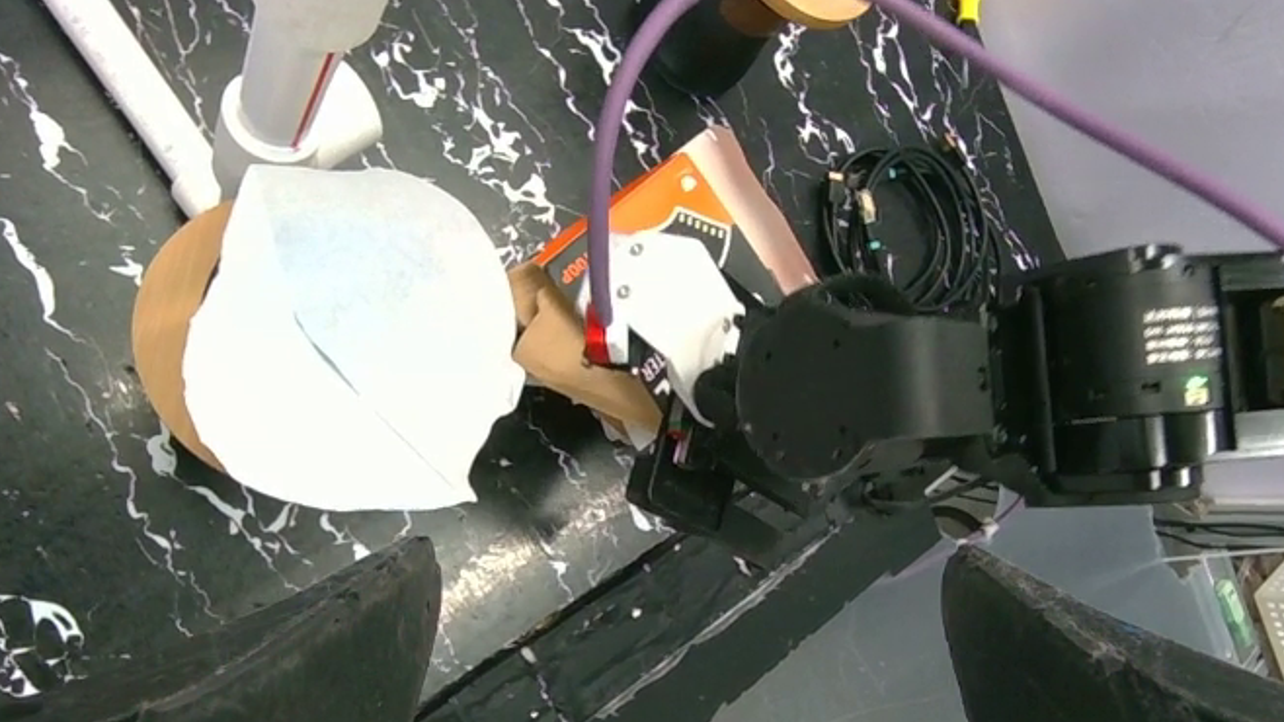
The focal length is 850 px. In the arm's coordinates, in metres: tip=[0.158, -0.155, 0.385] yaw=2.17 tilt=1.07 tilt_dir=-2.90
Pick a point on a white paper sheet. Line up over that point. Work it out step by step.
White paper sheet: pixel (356, 250)
Where the gripper would land: (325, 532)
Gap right in the image ≈ -0.033 m (as if seen from straight overhead; perspective puts the point's pixel right of the landing spot)
Gap up in the image ≈ 0.087 m
Image right, in the arm's axes = (cos(yaw), sin(yaw)) = (cos(2.17), sin(2.17)) = (-0.564, 0.826)
Image up, in the arm's axes = (-sin(yaw), cos(yaw)) = (-0.826, -0.564)
Move = gap right × image right + gap up × image up = -0.033 × (-0.564, 0.826) + 0.087 × (-0.826, -0.564) = (-0.053, -0.076) m
Target = tip + move = (0.158, -0.155) + (-0.053, -0.076) = (0.105, -0.231) m
Distance to move = √((-0.053)² + (-0.076)²) = 0.093 m
Lined up before the move (within 0.02 m)? 0.093 ≥ 0.02, so no
